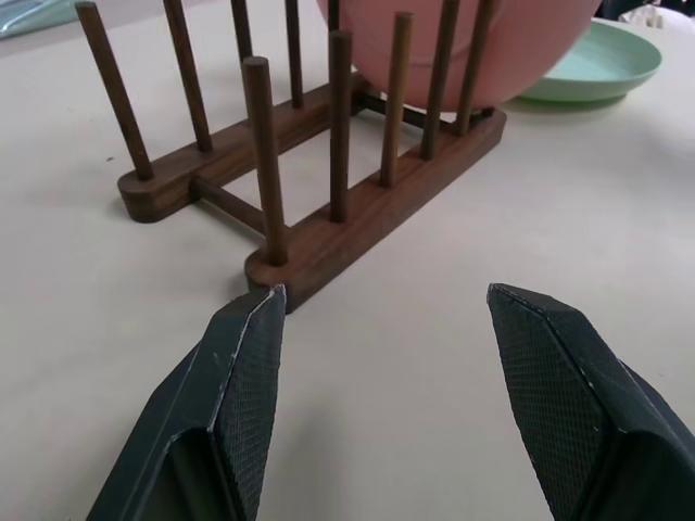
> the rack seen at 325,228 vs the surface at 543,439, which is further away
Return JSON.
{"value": "rack seen at 325,228"}
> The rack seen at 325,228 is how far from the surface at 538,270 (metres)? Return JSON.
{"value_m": 0.099}
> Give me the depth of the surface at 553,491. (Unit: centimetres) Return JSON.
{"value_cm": 7.3}
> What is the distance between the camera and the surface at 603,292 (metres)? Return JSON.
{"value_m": 0.185}
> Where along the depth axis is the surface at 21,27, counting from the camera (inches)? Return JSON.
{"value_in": 16.3}
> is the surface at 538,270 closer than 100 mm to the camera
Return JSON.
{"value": false}
